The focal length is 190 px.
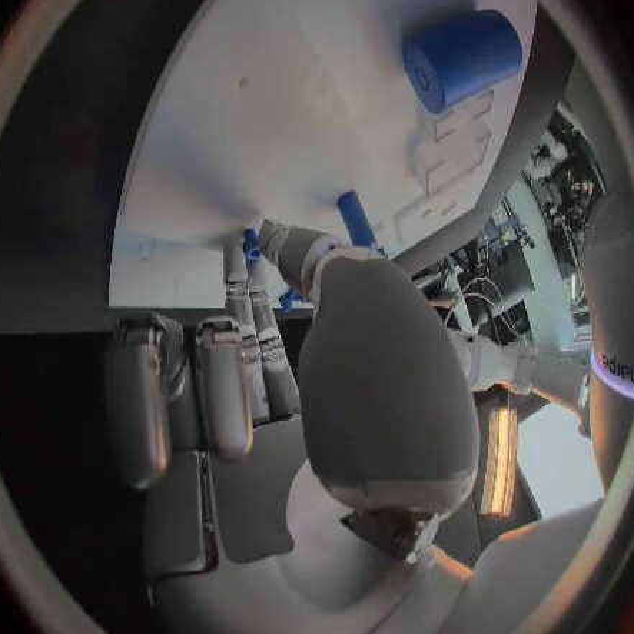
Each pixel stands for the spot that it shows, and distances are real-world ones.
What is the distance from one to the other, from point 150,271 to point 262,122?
126 millimetres

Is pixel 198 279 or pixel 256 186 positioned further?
pixel 198 279

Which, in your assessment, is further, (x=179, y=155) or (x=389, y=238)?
(x=389, y=238)

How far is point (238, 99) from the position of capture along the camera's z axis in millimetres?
56

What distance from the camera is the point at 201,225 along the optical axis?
10.9cm

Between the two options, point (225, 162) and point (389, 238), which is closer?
point (225, 162)

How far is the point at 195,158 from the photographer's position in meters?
0.07

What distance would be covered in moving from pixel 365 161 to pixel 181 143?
0.12m

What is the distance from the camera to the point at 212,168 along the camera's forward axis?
7.9 cm

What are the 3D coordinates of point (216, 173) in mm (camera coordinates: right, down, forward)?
(-53, -62, 83)

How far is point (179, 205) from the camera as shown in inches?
3.43

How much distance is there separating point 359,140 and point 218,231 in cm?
10.8

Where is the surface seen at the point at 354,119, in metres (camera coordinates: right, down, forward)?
(0.022, -0.088, 0.085)

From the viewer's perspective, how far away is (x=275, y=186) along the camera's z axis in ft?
0.36

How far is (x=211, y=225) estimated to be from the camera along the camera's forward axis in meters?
0.11

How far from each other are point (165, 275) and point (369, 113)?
0.18 metres

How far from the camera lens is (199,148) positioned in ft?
0.22

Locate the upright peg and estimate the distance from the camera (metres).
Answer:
(355, 221), 0.121 metres
